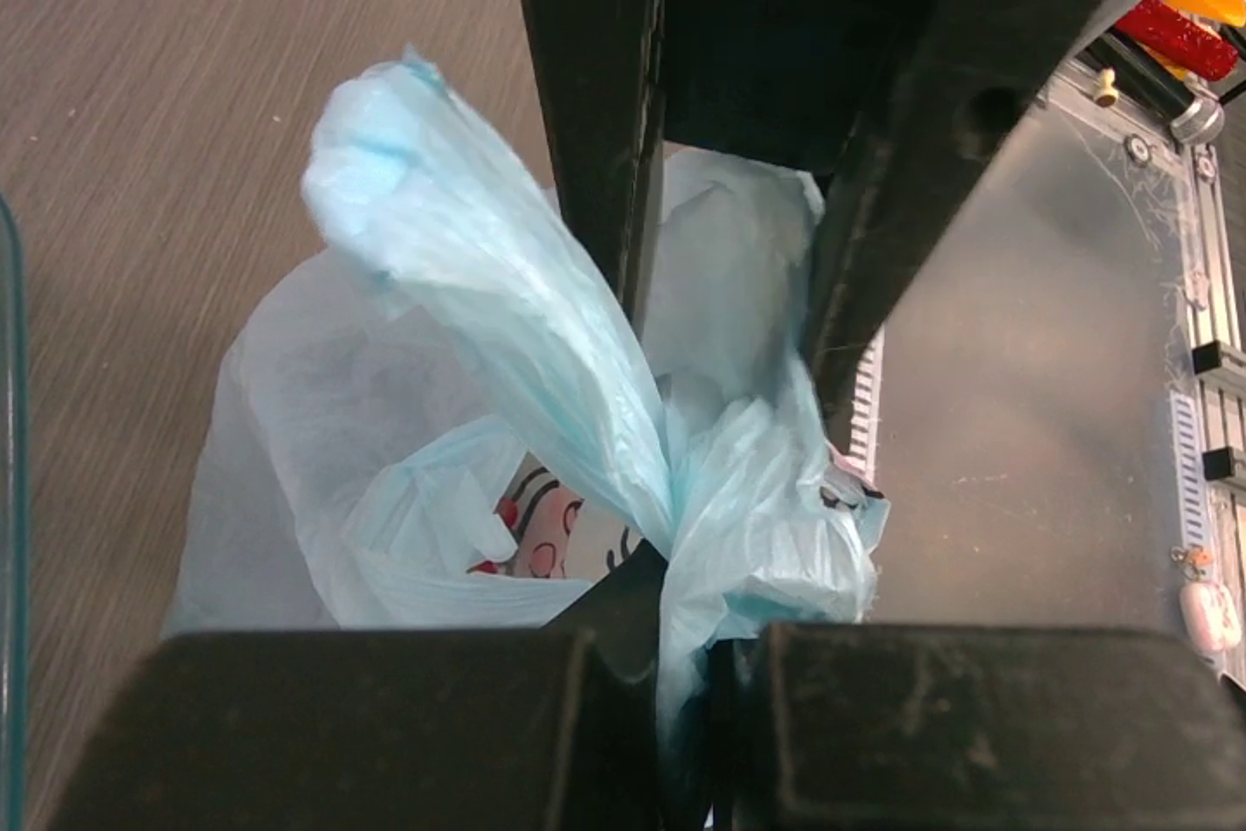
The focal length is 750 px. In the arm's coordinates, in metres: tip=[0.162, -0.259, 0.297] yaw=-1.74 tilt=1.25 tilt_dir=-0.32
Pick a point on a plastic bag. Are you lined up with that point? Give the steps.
Plastic bag: at (705, 463)
Where the gripper would land if lowered vertically: (696, 509)
Offset right in the image ≈ -0.015 m
Offset up in the image ≈ -0.003 m
Image right, in the arm's axes = (cos(yaw), sin(yaw)) = (cos(-1.74), sin(-1.74)) = (-0.168, -0.986)
Image up, in the arm's axes = (-sin(yaw), cos(yaw)) = (0.986, -0.168)
Move = offset right * image right + offset up * image up = -0.015 * (-0.168, -0.986) + (-0.003) * (0.986, -0.168) = (0.000, 0.015) m
Goal = tip + move = (0.162, -0.259) + (0.000, 0.015) = (0.162, -0.244) m
Distance to move = sqrt(0.000^2 + 0.015^2) = 0.015 m
Lined up (within 0.02 m)? 0.015 < 0.02, so yes
